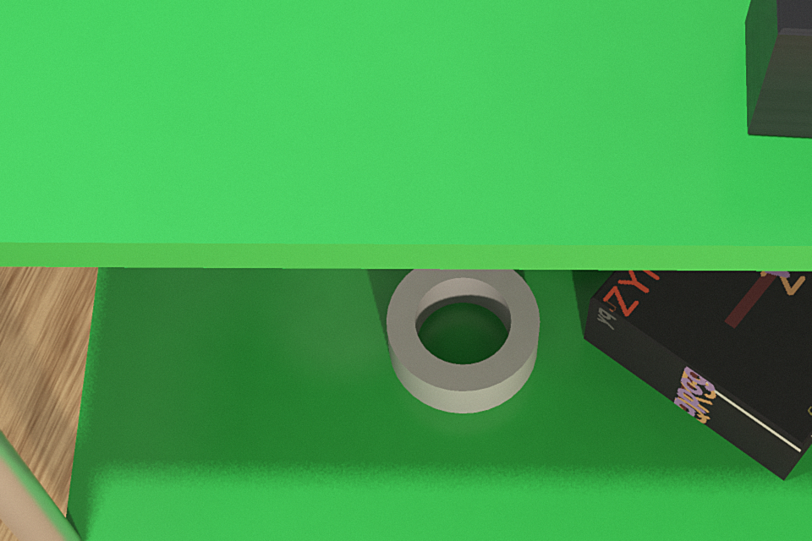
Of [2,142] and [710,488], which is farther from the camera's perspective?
[710,488]

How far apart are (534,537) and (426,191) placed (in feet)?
0.703

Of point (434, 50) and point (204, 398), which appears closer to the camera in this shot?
point (434, 50)

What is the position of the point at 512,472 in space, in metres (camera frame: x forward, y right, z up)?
(0.503, 0.035, -0.067)

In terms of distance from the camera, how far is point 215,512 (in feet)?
1.642

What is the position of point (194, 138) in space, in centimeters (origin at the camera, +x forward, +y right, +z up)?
(31.6, -4.4, 2.7)

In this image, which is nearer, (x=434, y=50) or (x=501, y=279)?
(x=434, y=50)

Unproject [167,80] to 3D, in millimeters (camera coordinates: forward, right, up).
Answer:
(323, -50, 40)

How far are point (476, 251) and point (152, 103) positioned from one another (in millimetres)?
76

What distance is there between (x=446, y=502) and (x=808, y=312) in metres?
0.132

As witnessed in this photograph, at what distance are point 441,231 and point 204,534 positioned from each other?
22.7cm

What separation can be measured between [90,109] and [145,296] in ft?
0.733

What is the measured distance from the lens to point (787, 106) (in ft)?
0.988

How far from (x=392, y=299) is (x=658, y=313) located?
0.088 metres

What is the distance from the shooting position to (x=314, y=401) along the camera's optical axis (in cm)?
51.7

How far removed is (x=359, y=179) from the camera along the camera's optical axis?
0.310m

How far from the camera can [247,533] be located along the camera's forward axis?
497mm

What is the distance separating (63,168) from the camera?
31.4 cm

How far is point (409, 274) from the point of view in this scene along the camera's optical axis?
51.7 centimetres

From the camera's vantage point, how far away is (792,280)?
0.496 meters

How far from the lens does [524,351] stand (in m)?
0.502
